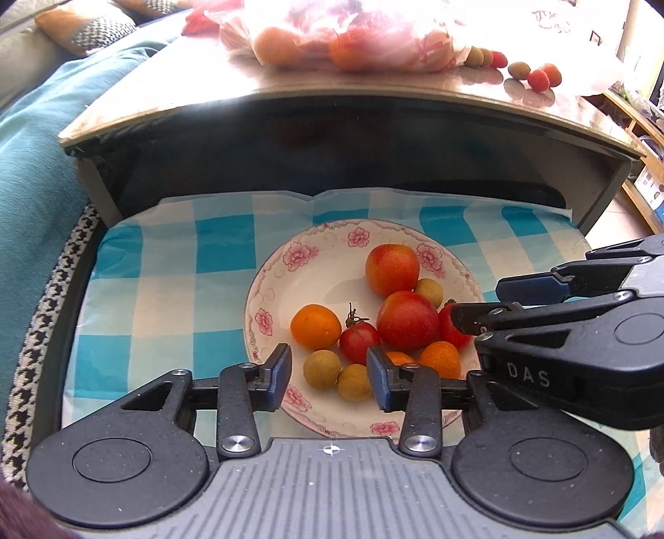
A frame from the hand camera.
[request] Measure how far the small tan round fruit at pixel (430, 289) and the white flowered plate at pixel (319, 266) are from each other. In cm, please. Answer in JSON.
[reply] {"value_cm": 9.4}
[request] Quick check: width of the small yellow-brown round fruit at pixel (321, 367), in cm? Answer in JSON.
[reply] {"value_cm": 2.5}
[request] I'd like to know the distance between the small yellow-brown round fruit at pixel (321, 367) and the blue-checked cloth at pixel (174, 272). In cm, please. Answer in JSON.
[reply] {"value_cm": 16.5}
